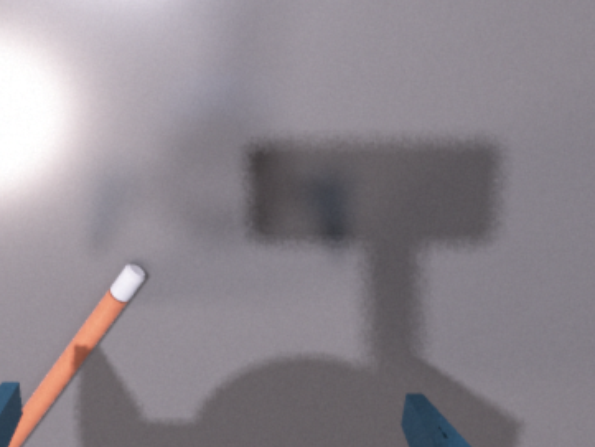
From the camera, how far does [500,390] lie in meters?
0.214

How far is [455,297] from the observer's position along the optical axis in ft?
0.648

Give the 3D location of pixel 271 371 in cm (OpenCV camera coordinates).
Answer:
(-1.0, 5.2, 20.1)

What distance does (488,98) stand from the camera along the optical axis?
17.3 centimetres

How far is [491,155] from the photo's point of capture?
0.180m

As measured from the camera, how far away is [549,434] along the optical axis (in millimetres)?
224

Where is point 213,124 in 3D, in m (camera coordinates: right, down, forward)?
(-0.025, -0.029, 0.166)

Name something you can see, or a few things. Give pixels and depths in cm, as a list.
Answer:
- pen [76, 353]: 18.1 cm

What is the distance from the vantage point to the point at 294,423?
21.0cm

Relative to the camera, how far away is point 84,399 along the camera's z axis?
0.646 ft

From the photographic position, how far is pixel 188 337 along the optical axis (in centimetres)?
19.2
